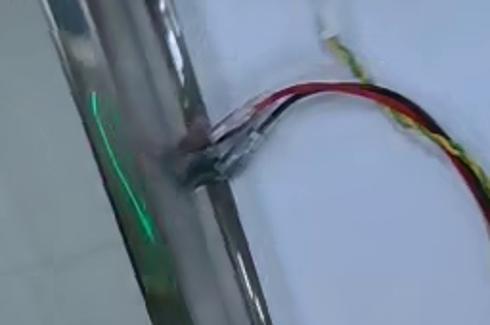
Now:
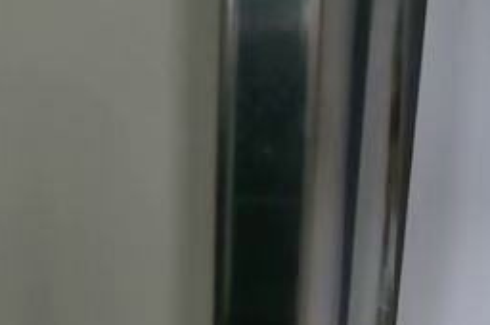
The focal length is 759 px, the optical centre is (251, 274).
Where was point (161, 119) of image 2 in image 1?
out of view
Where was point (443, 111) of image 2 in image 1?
out of view
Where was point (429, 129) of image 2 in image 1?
out of view
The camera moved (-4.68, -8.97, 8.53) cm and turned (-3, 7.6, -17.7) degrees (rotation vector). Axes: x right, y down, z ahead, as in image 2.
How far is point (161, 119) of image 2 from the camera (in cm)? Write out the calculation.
Match in image 1: out of view, so can't triangulate
Depth by eye ≈ 11.5 cm
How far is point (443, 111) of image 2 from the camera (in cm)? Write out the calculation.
Match in image 1: out of view, so can't triangulate
Depth by eye ≈ 11.1 cm
